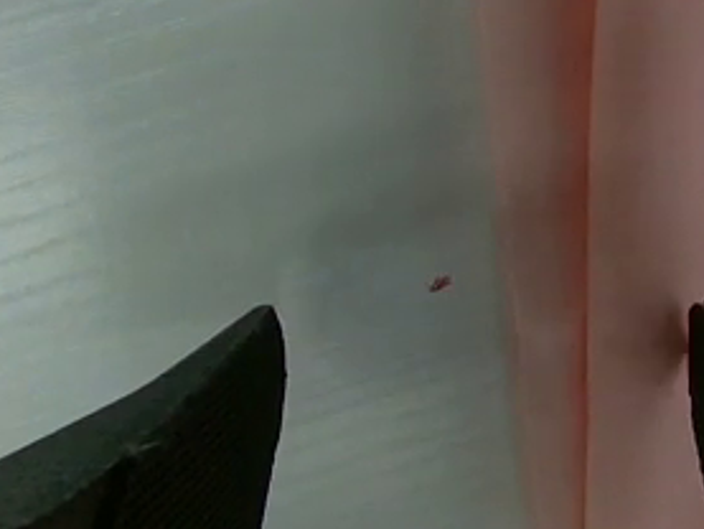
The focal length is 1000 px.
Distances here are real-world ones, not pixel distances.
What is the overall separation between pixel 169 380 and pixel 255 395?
0.72 inches

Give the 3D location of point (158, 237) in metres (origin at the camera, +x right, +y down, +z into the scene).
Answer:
(-0.029, -0.004, 0.155)

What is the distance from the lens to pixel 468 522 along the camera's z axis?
0.18 m

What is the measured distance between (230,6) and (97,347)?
57 mm

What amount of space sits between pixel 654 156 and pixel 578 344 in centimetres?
3.6

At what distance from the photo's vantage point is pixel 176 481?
10.5 centimetres

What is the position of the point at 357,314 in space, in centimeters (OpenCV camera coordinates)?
(0.1, 0.8, 16.3)

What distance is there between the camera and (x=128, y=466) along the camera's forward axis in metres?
0.09

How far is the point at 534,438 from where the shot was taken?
0.574ft

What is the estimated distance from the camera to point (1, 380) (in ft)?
0.53

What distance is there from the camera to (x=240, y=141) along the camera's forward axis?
0.493 ft

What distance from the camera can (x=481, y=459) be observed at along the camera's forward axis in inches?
6.94

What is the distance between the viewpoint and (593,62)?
147 mm

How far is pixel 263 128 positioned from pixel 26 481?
7.1 cm

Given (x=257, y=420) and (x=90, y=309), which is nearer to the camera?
(x=257, y=420)

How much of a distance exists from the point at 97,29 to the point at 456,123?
53 millimetres

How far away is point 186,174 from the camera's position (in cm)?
15.1

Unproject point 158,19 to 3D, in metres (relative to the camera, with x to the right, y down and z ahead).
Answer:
(-0.027, -0.035, 0.142)

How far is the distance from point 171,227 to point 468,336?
0.168ft

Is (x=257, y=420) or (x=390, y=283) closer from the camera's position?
(x=257, y=420)
